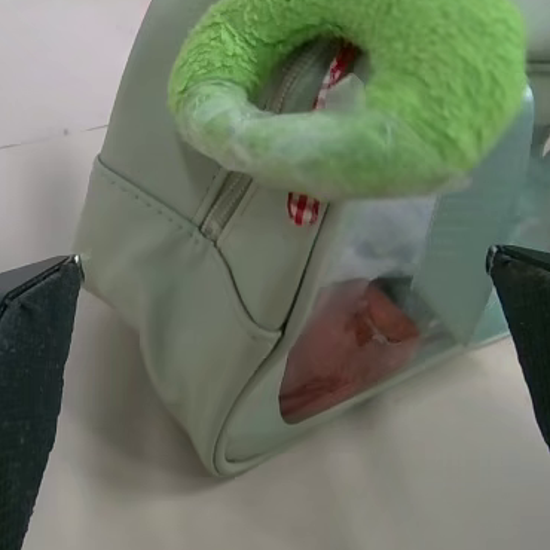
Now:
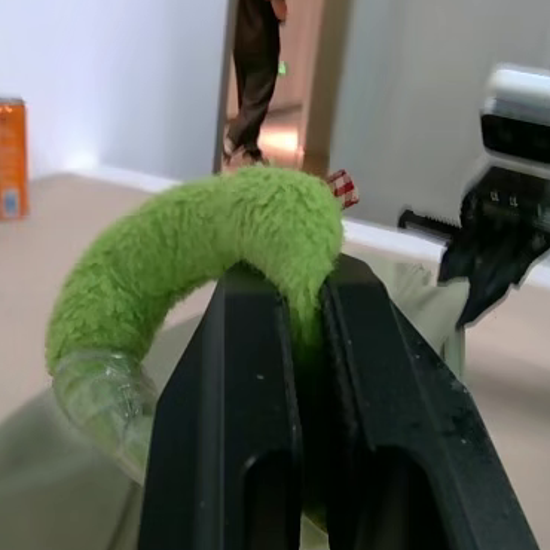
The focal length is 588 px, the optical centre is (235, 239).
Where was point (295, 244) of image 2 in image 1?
moved
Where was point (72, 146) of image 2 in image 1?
out of view
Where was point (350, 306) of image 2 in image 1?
on the gripper
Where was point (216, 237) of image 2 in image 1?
moved
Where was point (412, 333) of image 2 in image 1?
on the gripper
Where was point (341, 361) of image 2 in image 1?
on the gripper
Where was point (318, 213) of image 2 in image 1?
moved
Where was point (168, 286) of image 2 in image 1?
on the gripper
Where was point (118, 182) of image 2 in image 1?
out of view
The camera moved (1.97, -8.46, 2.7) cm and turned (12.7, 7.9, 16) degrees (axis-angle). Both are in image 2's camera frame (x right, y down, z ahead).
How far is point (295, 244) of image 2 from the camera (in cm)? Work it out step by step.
In image 1: it moved, so can't triangulate
Depth by eye ~ 7.9 cm
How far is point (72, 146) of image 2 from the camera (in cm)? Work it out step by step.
In image 1: out of view, so can't triangulate
Depth by eye ~ 90.0 cm
